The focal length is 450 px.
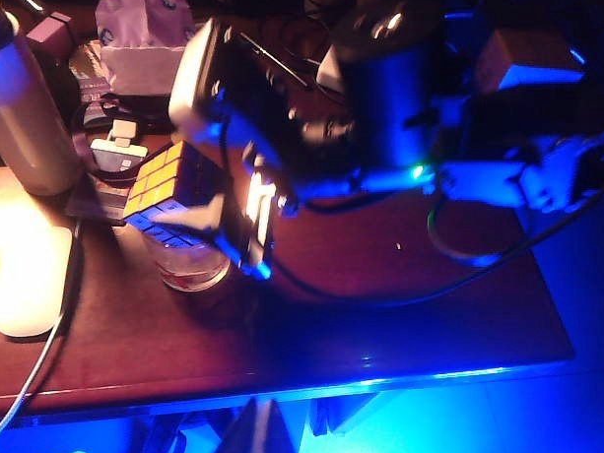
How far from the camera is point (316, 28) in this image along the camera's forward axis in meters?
0.692

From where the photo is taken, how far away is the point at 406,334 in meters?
0.447

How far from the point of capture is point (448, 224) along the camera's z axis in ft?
1.716

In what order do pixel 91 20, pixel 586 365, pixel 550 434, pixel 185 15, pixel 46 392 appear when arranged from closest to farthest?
pixel 46 392
pixel 185 15
pixel 91 20
pixel 550 434
pixel 586 365

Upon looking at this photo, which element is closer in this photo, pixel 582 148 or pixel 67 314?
pixel 582 148

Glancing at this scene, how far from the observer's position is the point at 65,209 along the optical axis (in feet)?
1.564

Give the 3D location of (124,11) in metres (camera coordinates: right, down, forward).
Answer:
(-0.206, -0.251, 0.525)

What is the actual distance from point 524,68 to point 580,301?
99.8 cm

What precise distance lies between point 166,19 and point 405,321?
44.6 centimetres

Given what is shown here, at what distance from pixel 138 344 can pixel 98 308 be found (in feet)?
0.178

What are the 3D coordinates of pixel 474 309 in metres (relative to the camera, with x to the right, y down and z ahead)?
(0.180, 0.087, 0.468)

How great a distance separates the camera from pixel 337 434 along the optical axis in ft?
3.560

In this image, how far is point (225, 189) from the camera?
375 millimetres

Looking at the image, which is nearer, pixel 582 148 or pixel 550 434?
pixel 582 148

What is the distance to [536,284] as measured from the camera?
19.34 inches

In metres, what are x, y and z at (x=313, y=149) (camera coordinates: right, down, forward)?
(0.008, -0.052, 0.302)

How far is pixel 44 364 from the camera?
1.304 feet

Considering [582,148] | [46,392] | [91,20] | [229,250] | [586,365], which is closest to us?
[582,148]

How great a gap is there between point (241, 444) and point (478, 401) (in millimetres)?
1260

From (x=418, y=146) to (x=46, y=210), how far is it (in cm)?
40.4

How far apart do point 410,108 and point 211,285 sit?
0.280 m

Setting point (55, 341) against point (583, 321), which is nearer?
point (55, 341)

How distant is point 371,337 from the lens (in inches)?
17.39
